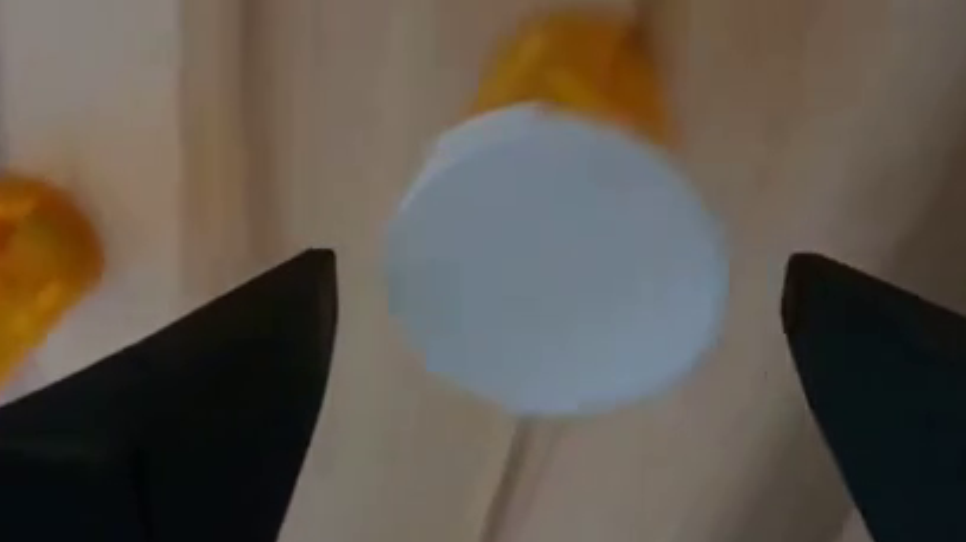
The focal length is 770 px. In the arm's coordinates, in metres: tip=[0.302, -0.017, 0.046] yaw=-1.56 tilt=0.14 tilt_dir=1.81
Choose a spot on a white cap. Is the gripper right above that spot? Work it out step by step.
White cap: at (557, 292)
Where the gripper would land: (578, 294)
Error right in the picture ≈ -0.002 m
Error up in the picture ≈ 0.005 m
Picture right, in the arm's axes = (cos(yaw), sin(yaw)) = (cos(-1.56), sin(-1.56)) = (0.011, -1.000)
Picture up, in the arm's axes = (-sin(yaw), cos(yaw)) = (1.000, 0.011)
Move = error right × picture right + error up × picture up = -0.002 × (0.011, -1.000) + 0.005 × (1.000, 0.011) = (0.005, 0.002) m
New position = tip + move = (0.302, -0.017) + (0.005, 0.002) = (0.307, -0.015) m
Distance to move = √(0.005² + 0.002²) = 0.005 m
Lined up (within 0.02 m)? 0.005 < 0.02, so yes
